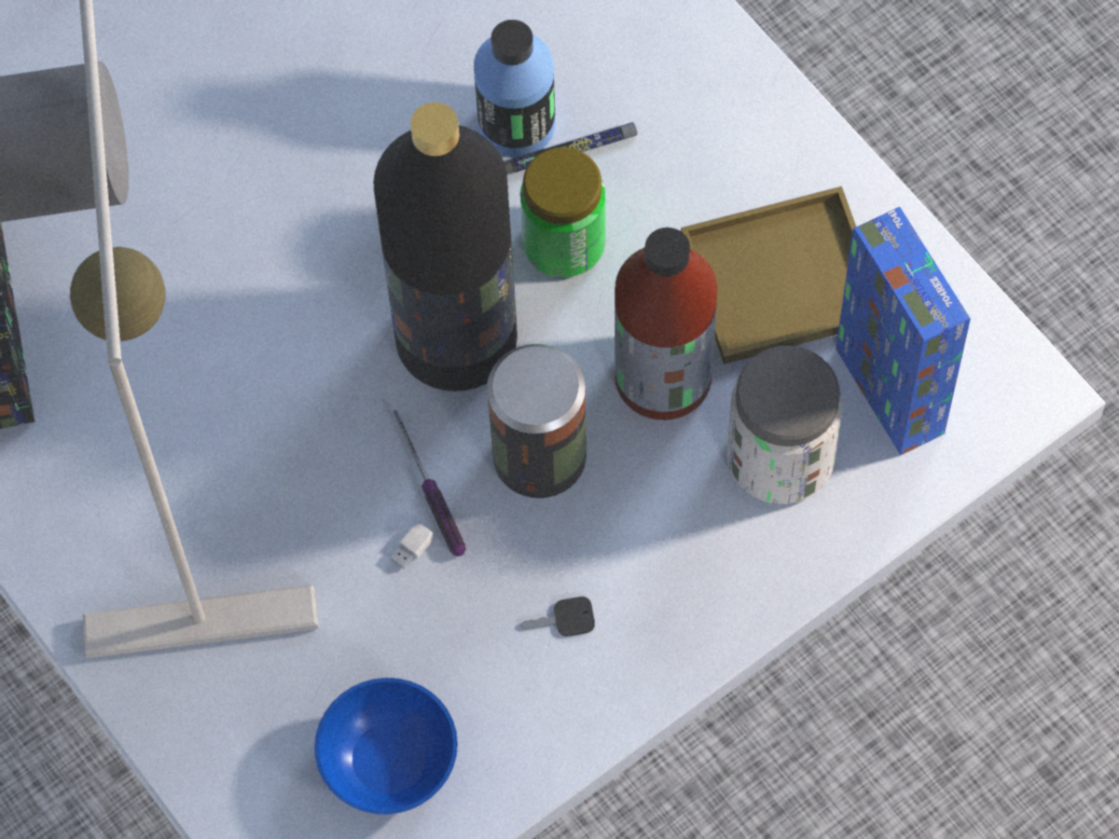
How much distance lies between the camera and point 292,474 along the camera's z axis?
2.306 metres

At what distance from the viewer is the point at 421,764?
221.2cm

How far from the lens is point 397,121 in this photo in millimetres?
2421

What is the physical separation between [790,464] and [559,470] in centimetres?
16.0

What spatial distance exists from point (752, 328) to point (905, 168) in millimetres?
1106

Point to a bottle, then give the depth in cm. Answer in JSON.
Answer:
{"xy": [515, 89], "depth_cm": 232.4}

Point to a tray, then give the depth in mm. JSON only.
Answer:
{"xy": [777, 271], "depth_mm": 2362}

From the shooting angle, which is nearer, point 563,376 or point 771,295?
point 563,376

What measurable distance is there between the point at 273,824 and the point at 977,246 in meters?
1.399

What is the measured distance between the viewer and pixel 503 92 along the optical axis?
2326 millimetres

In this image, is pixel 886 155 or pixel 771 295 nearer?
pixel 771 295

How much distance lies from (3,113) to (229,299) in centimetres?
43.0

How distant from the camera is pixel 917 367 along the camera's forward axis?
2172mm

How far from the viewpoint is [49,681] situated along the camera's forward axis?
10.472 feet

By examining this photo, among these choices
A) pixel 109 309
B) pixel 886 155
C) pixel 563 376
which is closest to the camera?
pixel 109 309

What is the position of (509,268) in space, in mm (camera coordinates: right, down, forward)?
(-34, -103, 2223)

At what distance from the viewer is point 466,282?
85.75 inches

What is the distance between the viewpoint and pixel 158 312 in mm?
1945

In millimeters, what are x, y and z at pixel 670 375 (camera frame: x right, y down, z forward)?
(76, -30, 2249)
